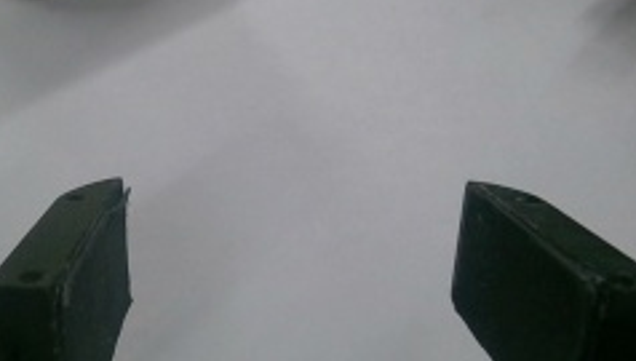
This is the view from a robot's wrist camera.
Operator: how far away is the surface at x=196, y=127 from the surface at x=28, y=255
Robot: 12 cm
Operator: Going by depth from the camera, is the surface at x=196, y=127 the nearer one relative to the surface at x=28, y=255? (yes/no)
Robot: no
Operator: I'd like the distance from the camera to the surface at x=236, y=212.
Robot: 18 cm
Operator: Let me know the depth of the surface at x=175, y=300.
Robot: 16 cm
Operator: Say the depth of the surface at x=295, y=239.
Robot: 18 cm
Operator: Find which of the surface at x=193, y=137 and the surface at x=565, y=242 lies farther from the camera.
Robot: the surface at x=193, y=137
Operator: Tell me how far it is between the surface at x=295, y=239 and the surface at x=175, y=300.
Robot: 4 cm
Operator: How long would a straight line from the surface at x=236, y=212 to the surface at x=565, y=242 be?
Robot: 11 cm
